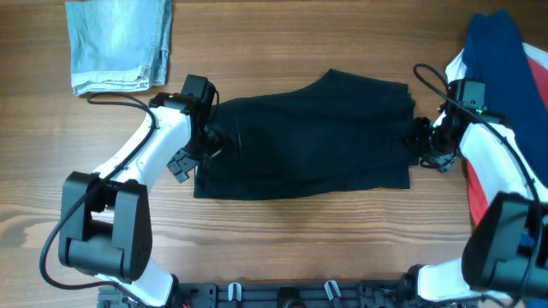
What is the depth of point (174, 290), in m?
0.700
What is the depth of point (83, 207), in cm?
44.5
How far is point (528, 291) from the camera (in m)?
0.447
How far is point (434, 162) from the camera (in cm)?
79.1
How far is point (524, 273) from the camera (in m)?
0.445
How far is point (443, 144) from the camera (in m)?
0.714
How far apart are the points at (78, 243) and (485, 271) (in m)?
0.472
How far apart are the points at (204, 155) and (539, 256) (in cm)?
56.1
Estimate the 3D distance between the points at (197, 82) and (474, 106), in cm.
48.8
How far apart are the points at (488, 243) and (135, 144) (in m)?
0.451
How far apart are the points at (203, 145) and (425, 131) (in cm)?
44.5
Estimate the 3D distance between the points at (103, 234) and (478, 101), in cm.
62.5
